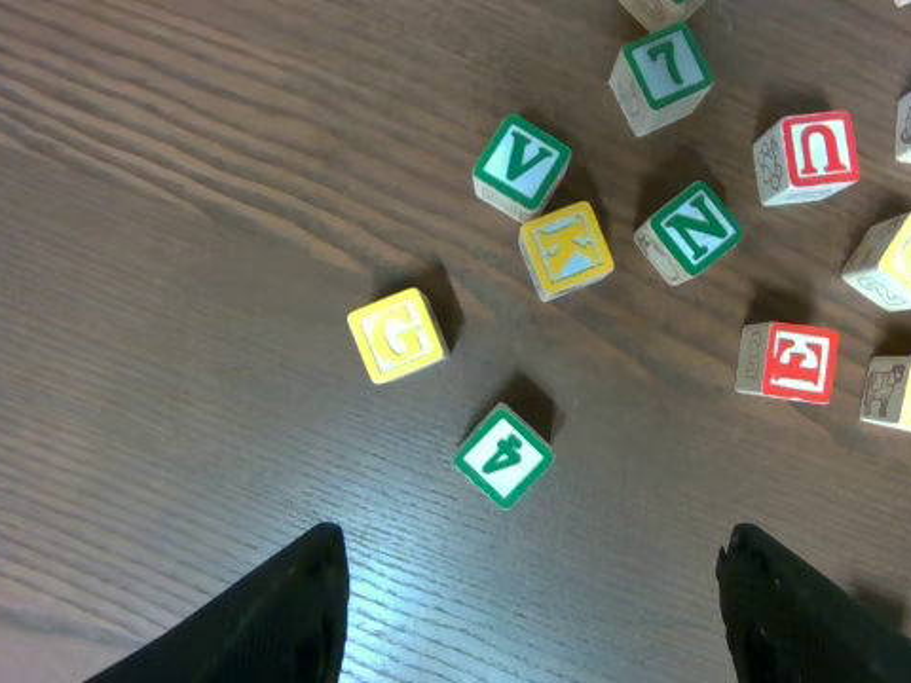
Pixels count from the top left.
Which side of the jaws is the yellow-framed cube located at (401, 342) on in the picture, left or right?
left
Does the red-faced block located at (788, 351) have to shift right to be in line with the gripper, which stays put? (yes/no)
no
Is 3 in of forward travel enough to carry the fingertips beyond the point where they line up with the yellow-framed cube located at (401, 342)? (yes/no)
no
